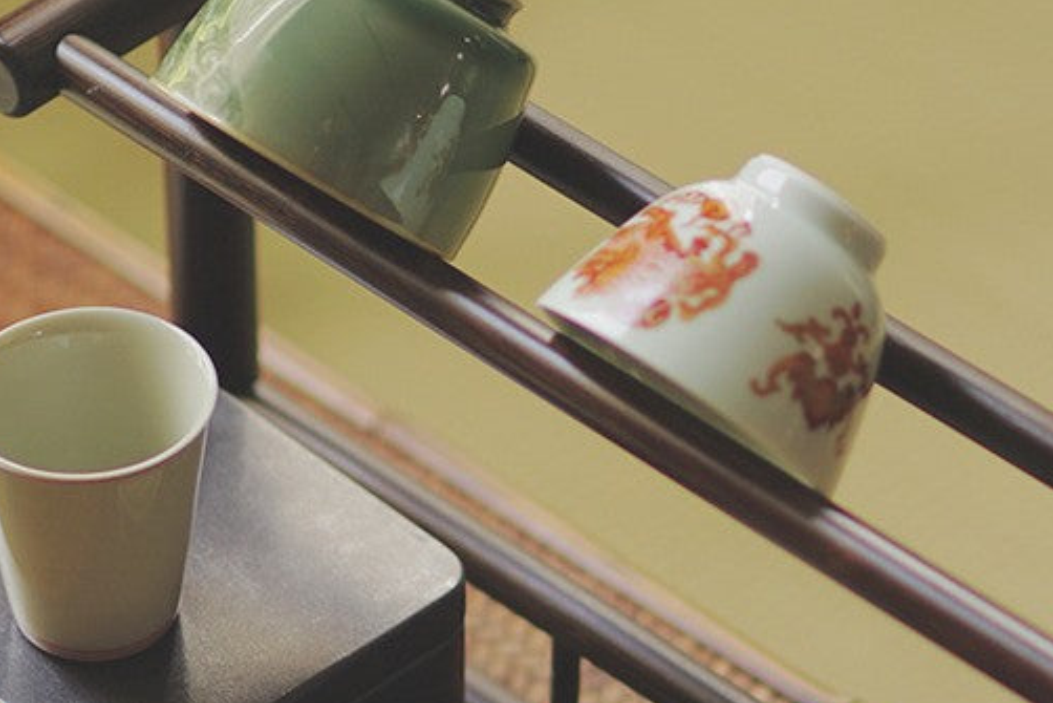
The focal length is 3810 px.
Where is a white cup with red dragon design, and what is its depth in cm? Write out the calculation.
Position in the image: (743, 311)
Edge pixels: (605, 240), (873, 378)
Apparent size = sqrt((873 - 605)^2 + (378 - 240)^2) = 301 px
Actual size ≈ 6.5 cm
Depth = focal length * actual size / apparent size = 3810 * 6.5 / 301 = 82.3 cm
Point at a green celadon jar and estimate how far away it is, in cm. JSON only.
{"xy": [366, 64], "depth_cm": 84.4}
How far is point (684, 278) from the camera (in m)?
0.82
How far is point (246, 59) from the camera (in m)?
0.85
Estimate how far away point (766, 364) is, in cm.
81.1
